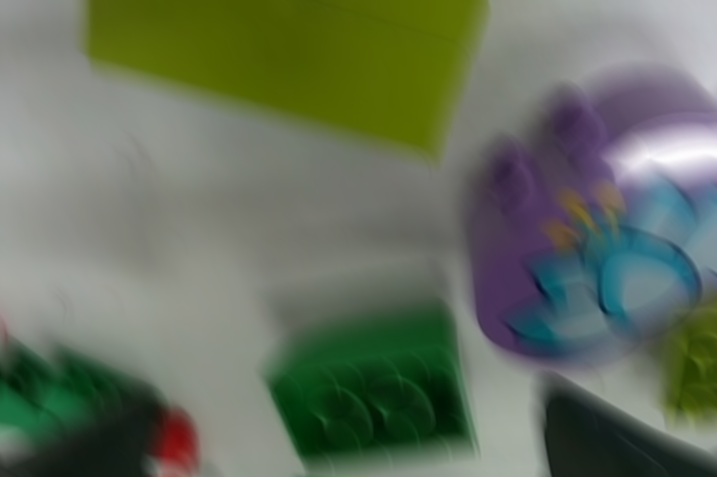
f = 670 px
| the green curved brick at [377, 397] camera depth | 0.168 metres. |
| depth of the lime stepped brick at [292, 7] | 0.107 metres. |
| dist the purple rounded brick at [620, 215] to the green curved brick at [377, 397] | 0.074 metres. |
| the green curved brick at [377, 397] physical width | 0.047 metres. |
